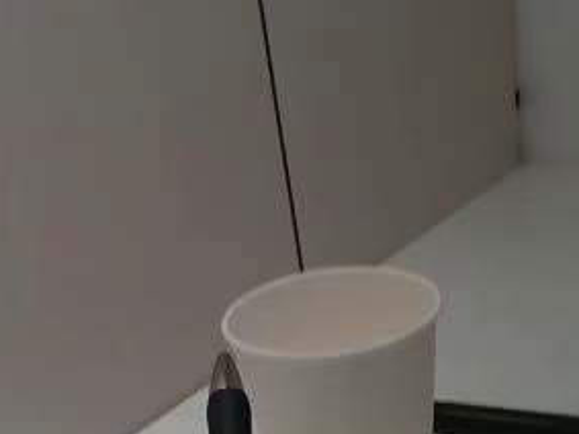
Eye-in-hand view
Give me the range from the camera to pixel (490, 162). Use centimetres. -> 85.5
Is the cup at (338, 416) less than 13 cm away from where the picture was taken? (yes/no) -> no
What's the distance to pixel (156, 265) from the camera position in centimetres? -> 47.9
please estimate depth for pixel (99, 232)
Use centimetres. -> 44.2
